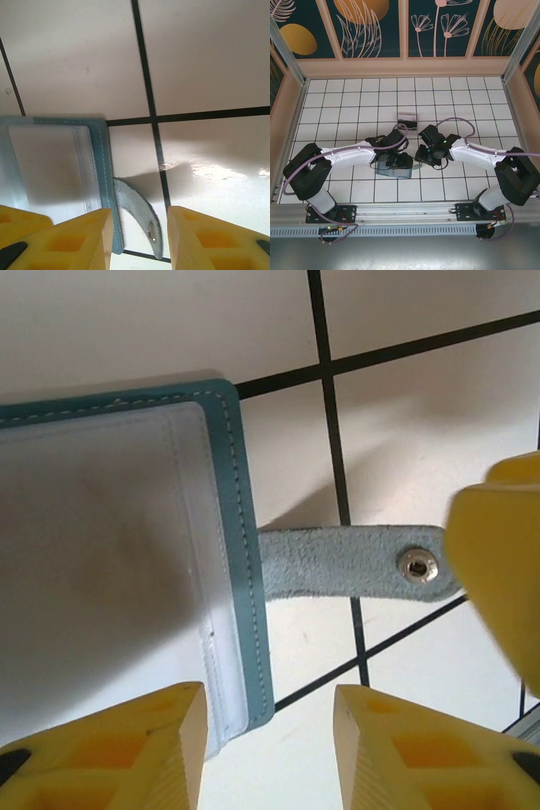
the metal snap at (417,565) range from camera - 0.11 m.
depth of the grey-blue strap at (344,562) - 0.12 m.
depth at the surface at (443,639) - 0.19 m.
